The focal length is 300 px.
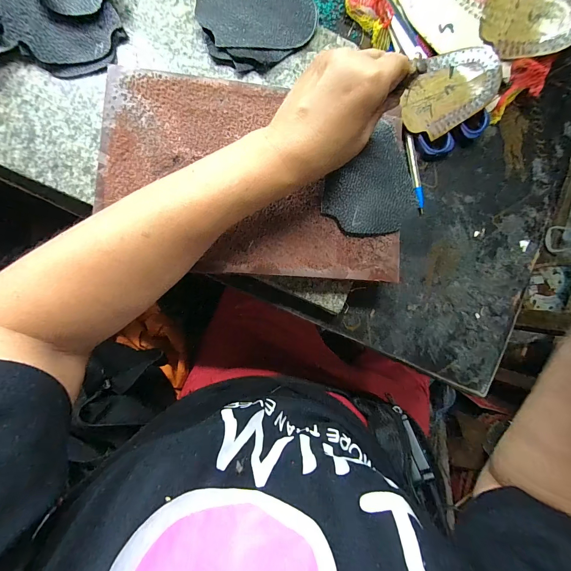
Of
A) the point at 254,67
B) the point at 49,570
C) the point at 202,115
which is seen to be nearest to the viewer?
the point at 49,570

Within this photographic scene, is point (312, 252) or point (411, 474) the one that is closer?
point (312, 252)

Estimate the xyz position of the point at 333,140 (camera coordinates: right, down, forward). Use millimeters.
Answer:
(34, -101, 210)

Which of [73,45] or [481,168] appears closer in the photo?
[73,45]

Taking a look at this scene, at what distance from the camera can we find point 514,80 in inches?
13.49

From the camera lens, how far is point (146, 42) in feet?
0.97

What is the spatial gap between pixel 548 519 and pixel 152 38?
1.762 feet

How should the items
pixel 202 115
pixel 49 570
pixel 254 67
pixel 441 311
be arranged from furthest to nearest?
pixel 441 311 → pixel 254 67 → pixel 202 115 → pixel 49 570

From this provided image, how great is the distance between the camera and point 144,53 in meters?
0.29

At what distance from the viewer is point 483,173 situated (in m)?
0.35

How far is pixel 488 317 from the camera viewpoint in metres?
0.34

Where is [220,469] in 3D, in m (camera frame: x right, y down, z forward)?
(-0.046, 0.130, 0.212)

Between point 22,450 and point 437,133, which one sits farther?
point 437,133

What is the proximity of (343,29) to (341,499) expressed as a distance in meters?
0.46

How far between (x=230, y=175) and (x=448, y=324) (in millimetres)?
280

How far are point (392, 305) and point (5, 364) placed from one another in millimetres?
315

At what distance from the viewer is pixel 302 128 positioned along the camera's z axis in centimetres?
21.0

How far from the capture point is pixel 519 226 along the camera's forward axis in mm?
355

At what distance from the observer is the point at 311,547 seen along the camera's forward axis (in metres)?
0.17

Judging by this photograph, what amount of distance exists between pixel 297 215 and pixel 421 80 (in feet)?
0.72

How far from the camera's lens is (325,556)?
0.17 metres

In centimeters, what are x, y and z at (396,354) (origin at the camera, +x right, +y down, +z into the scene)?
(12.0, 7.5, 32.7)

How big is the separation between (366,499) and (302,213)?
0.23m
